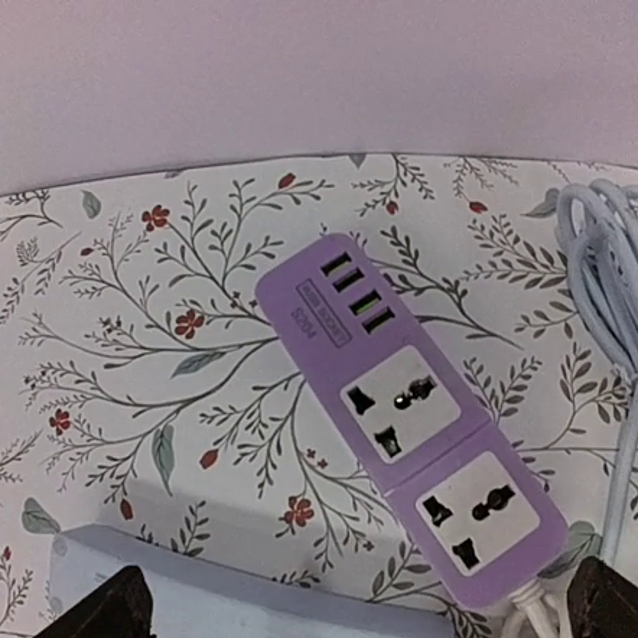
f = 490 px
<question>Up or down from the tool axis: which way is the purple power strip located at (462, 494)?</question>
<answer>The gripper should go down.</answer>
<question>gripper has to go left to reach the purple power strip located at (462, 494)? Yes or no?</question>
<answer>no</answer>
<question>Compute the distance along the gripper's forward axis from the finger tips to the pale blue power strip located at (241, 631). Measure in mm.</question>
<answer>About 36 mm, forward only.</answer>
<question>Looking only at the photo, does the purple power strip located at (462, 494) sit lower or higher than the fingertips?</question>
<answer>The purple power strip located at (462, 494) is higher in the photo.</answer>
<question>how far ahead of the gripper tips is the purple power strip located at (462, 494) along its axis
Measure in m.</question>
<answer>Roughly 0.065 m ahead of the tips.</answer>
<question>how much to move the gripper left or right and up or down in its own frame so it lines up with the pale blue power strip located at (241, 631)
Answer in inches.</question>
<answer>Go 1.7 in left and 2.9 in down.</answer>
